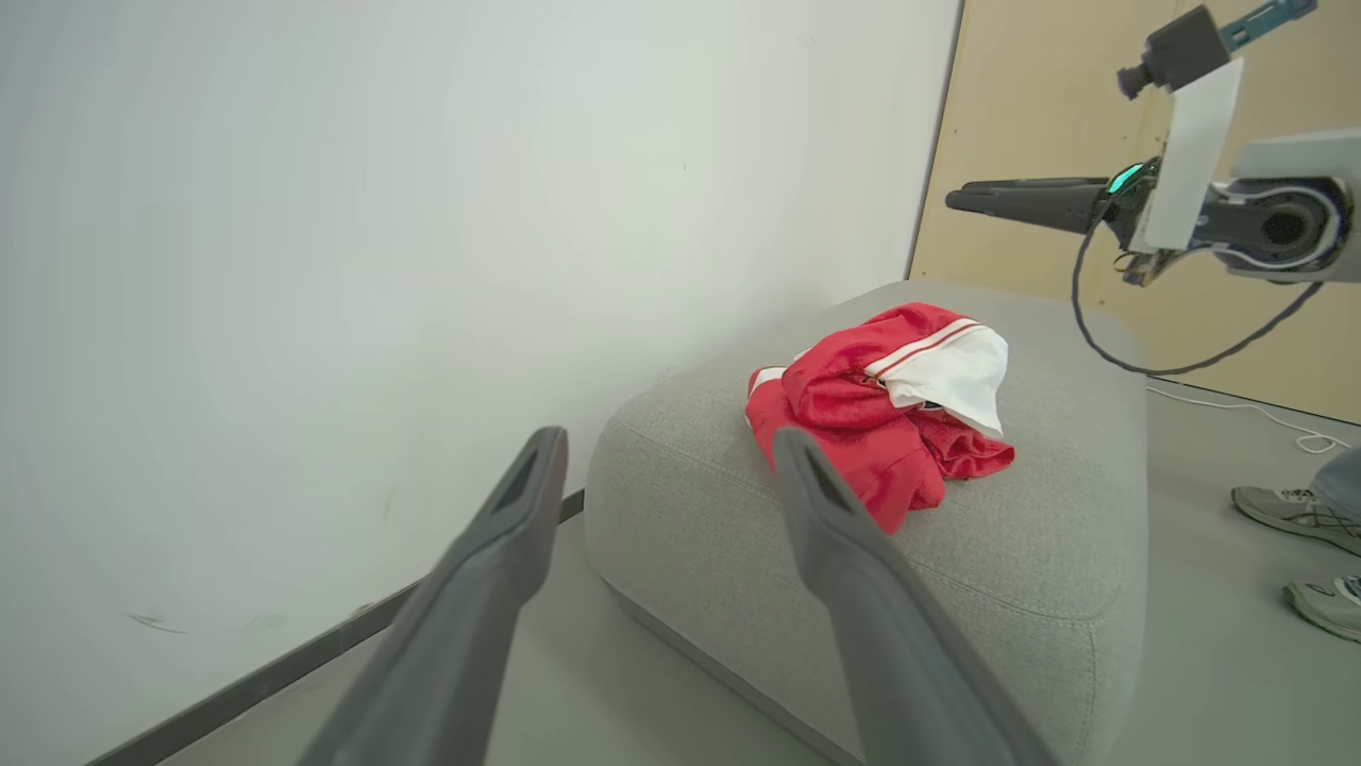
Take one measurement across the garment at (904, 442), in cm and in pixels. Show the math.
True size: about 17.2 cm
Endpoints: (850, 329), (936, 506)
Apparent size = sqrt((936 - 850)^2 + (506 - 329)^2) = 197 px
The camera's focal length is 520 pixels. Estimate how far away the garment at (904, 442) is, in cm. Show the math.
Distance = focal length * true size / apparent size = 520 * 17.2 / 197 = 45.4 cm
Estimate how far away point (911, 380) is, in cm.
44.5
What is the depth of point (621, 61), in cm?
77.3
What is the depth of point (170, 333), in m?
0.495
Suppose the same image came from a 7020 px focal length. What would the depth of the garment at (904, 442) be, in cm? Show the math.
Distance = focal length * true size / apparent size = 7020 * 17.2 / 197 = 612.9 cm
